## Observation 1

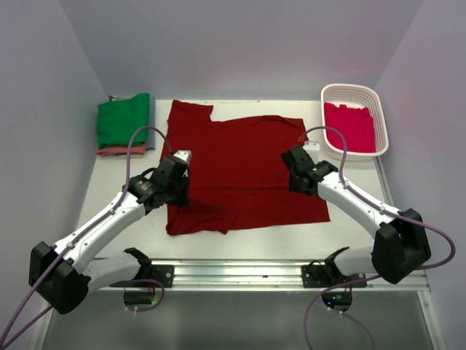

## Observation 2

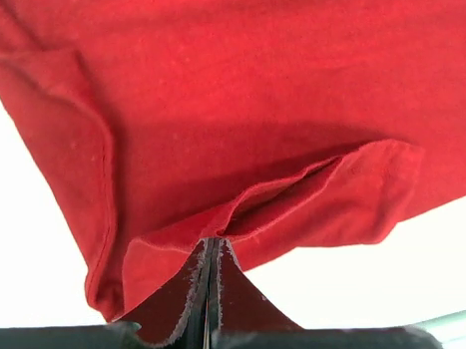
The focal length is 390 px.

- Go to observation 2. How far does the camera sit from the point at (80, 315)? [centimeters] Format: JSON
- {"estimate_cm": 26.6}
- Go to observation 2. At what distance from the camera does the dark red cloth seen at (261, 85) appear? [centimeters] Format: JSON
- {"estimate_cm": 24.6}
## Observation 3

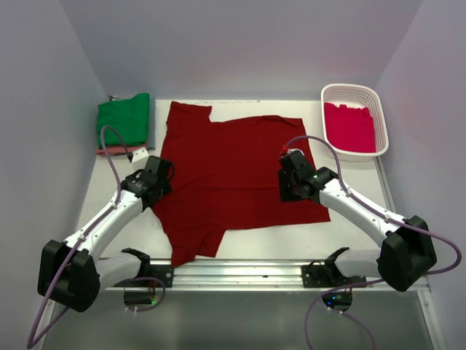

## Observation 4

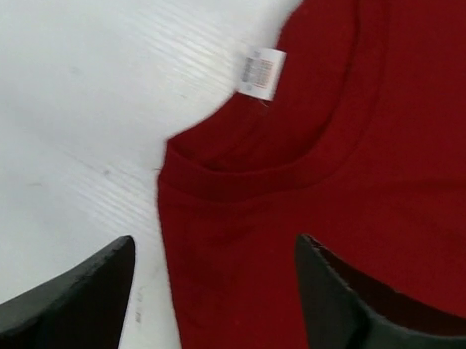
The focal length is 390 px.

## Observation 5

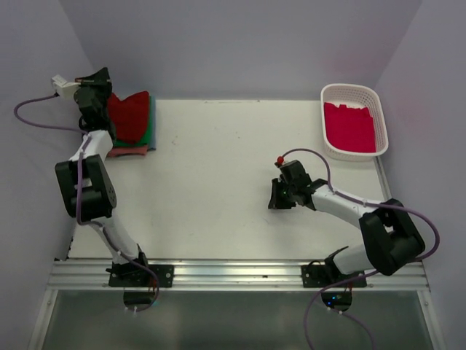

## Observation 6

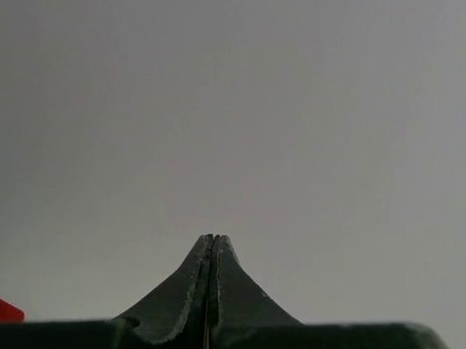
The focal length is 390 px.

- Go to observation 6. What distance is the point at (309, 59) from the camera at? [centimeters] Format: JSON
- {"estimate_cm": 27.0}
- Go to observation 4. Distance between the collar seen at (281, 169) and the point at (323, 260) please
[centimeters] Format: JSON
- {"estimate_cm": 10.8}
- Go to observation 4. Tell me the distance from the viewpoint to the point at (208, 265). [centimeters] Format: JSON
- {"estimate_cm": 23.0}
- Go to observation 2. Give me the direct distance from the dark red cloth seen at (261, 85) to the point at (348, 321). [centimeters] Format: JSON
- {"estimate_cm": 19.6}
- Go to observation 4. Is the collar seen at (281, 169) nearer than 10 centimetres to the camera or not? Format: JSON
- {"estimate": false}
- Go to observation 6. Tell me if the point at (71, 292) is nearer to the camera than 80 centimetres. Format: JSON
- {"estimate": true}
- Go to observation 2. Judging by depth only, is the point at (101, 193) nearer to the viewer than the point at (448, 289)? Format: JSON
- {"estimate": true}
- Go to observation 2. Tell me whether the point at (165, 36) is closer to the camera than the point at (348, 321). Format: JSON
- {"estimate": true}
